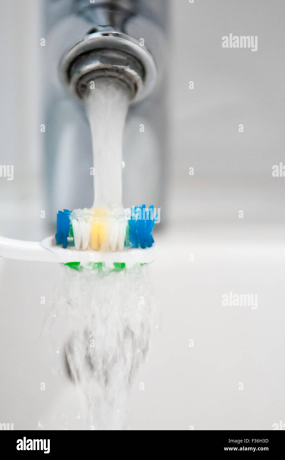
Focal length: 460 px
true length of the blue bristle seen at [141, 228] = 0.5 inches
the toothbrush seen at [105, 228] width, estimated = 0.5 inches
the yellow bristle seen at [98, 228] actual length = 0.5 inches
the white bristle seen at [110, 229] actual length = 0.6 inches
